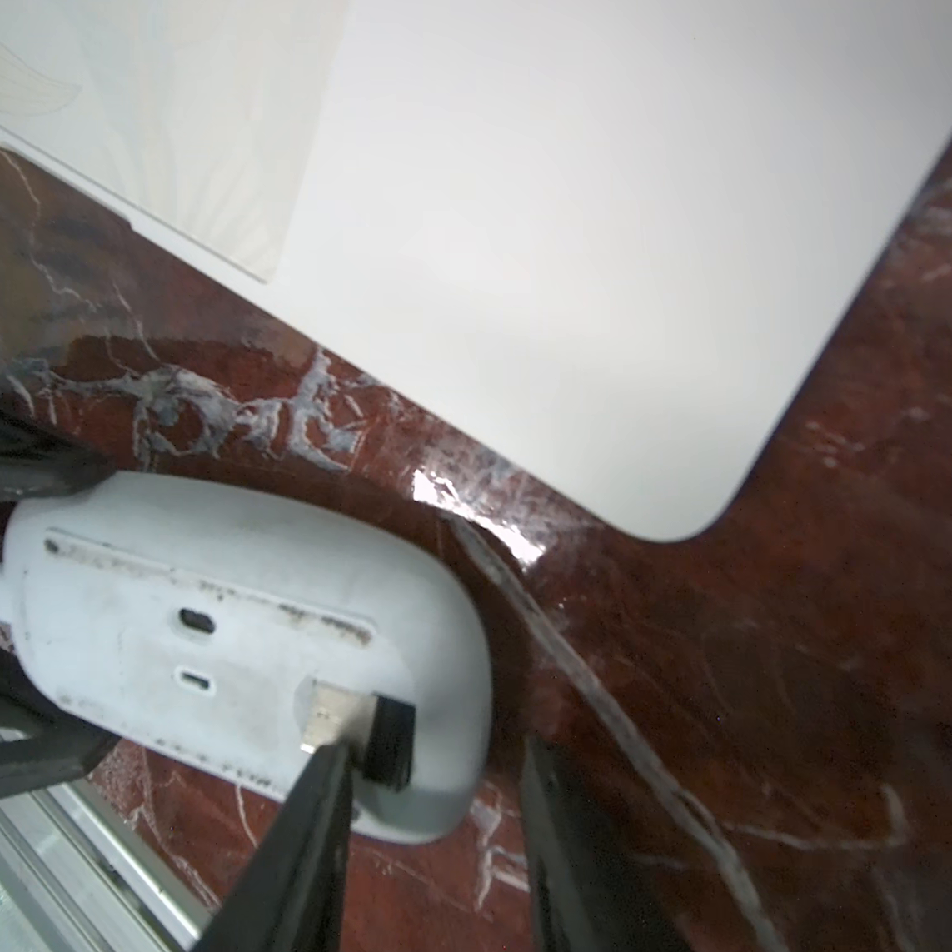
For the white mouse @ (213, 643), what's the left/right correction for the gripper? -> That's 4.1 centimetres to the left.
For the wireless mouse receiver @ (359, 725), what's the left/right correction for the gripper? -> That's 1.3 centimetres to the left.
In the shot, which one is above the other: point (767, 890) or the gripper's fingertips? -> In the shot, the gripper's fingertips are above point (767, 890).
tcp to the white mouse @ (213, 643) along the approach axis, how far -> 1.3 centimetres in the pointing direction.
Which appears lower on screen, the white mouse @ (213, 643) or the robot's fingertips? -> In the image, the robot's fingertips appear lower than the white mouse @ (213, 643).
